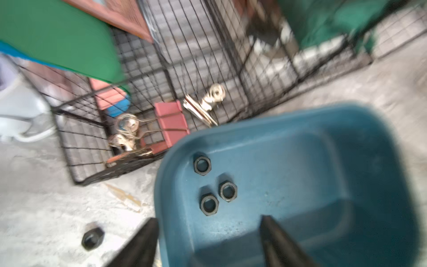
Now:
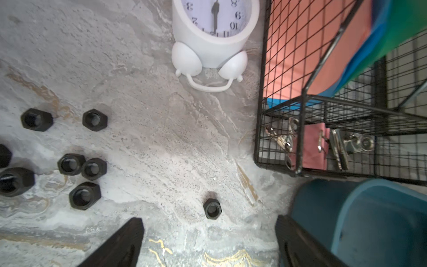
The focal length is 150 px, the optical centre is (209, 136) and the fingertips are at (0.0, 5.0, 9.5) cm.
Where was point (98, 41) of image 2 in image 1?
out of view
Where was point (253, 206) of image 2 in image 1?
[139, 212]
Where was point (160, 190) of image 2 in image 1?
[38, 250]
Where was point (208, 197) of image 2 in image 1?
[88, 229]
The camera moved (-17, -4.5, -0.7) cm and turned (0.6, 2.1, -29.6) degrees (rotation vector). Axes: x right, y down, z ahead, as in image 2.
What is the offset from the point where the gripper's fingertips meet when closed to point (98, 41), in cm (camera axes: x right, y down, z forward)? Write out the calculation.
Same point in image 1: out of view, so can't triangulate
Depth ~ 15.5 cm
Right of the camera ~ -11.6 cm
Down from the camera ~ -9.3 cm
Offset = (right, down, depth) - fingertips = (-11.6, -9.3, 15.5) - (0.0, 5.0, 9.5) = (-11.6, -14.3, 6.0) cm
Between the fingers? no
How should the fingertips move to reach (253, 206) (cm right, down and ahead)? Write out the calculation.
Same point in image 1: (139, 212)
Lens distortion: small
With the camera's turn undone = (139, 212) rotated by (-0.6, -2.1, 29.6) degrees = (102, 168)
Disparity in x = 102 - 253 = -151 px
Pixels from centre = 102 - 209 = -107 px
Depth = (focal length * move right - pixels from centre * move ahead) / disparity = (150 * (-17) - (-107) * (-0.7)) / (-151) = (-2550 - 74.9) / (-151) = -2624.9 / (-151) = 17.4 cm
Right of the camera ~ 5.1 cm
Down from the camera ~ 7.6 cm
Offset = (right, down, depth) - fingertips = (5.1, 7.6, 17.4) - (0.0, 5.0, 9.5) = (5.1, 2.6, 7.9) cm
Between the fingers? no
